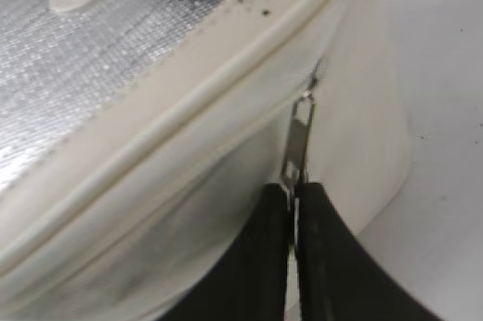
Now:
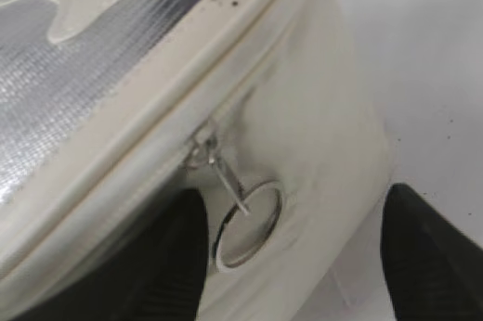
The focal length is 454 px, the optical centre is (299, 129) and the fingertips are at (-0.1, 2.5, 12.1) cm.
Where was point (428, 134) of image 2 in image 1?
[454, 137]
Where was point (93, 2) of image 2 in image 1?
out of view
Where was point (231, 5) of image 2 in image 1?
[262, 13]
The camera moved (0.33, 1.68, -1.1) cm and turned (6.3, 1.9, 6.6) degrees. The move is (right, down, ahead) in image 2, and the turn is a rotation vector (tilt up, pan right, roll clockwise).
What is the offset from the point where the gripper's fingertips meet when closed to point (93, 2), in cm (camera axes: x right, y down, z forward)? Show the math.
Match in image 1: out of view, so can't triangulate
Depth ≈ 13.4 cm
Right of the camera = (x - centre x) * depth / focal length = (93 - 299) * 13.4 / 454 = -6.1 cm
Down from the camera = (y - centre y) * depth / focal length = (2 - 129) * 13.4 / 454 = -3.7 cm
Offset = (right, down, depth) - fingertips = (-6.1, -3.7, 13.4) - (-0.1, 2.5, 12.1) = (-6.0, -6.2, 1.3) cm
Would the fingertips close on that exact spot? no
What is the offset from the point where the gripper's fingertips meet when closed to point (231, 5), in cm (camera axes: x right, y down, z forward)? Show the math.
Match in image 1: (262, 13)
Lens distortion: small
Without the rotation = (262, 13) rotated by (-6.3, -1.9, -6.6) degrees = (238, 70)
Shift in y = 70 - 5 = 65 px
Pixels from centre = 70 - 129 = -59 px
Depth = (focal length * move down - pixels from centre * move ahead) / shift = (454 * 1.68 - (-59) * (-1.1)) / 65 = (762.72 - 64.9) / 65 = 697.82 / 65 = 10.7 cm
Right of the camera = (x - centre x) * depth / focal length = (231 - 299) * 10.7 / 454 = -1.6 cm
Down from the camera = (y - centre y) * depth / focal length = (5 - 129) * 10.7 / 454 = -2.9 cm
Offset = (right, down, depth) - fingertips = (-1.6, -2.9, 10.7) - (-0.1, 2.5, 12.1) = (-1.5, -5.4, -1.4) cm
Would the fingertips close on that exact spot? no
